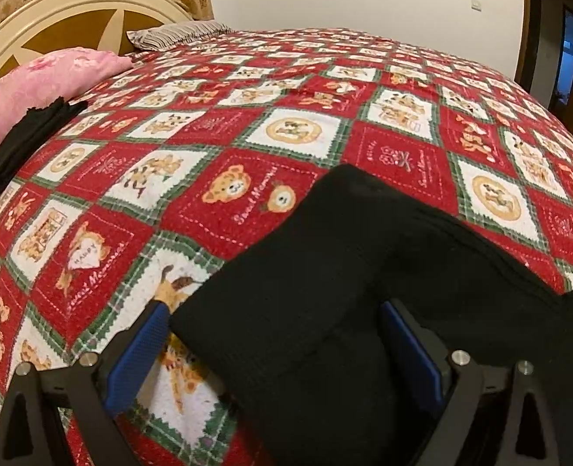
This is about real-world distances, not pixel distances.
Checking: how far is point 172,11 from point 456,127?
180.7 cm

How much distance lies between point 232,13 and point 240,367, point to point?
238.1 cm

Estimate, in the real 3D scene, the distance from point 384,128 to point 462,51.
213.7 cm

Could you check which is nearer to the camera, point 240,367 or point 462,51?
point 240,367

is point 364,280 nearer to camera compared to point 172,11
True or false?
true

